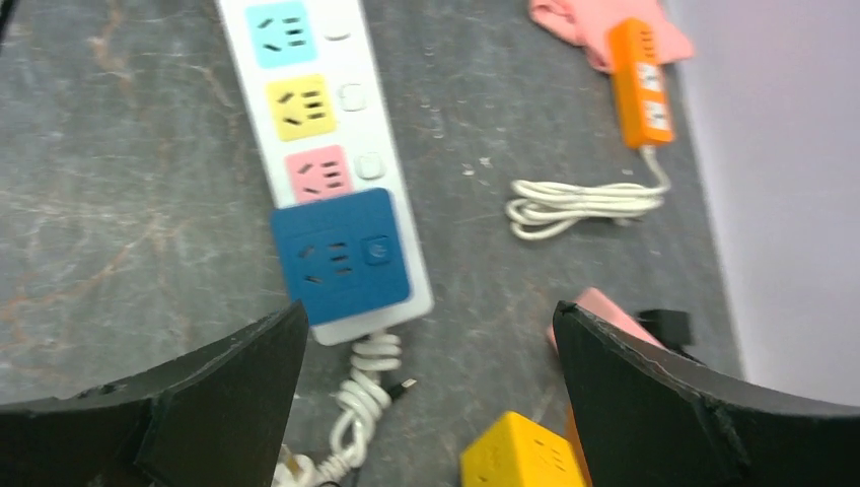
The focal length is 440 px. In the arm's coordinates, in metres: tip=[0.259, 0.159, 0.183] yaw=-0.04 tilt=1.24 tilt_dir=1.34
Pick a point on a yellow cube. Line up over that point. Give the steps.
Yellow cube: at (517, 459)
Where the gripper would land: (338, 323)
Gap right in the image ≈ 0.114 m
Gap up in the image ≈ -0.072 m
Image right, in the arm's axes = (cos(yaw), sin(yaw)) = (cos(-0.04), sin(-0.04)) = (0.999, -0.040)
Image up, in the arm's axes = (-sin(yaw), cos(yaw)) = (0.040, 0.999)
Move = gap right * image right + gap up * image up = 0.114 * (0.999, -0.040) + (-0.072) * (0.040, 0.999) = (0.111, -0.076) m
Goal = tip + move = (0.259, 0.159) + (0.111, -0.076) = (0.370, 0.083) m
Distance to move = sqrt(0.111^2 + (-0.076)^2) = 0.135 m
Lined up to begin with (within 0.02 m)? 0.135 >= 0.02, so no
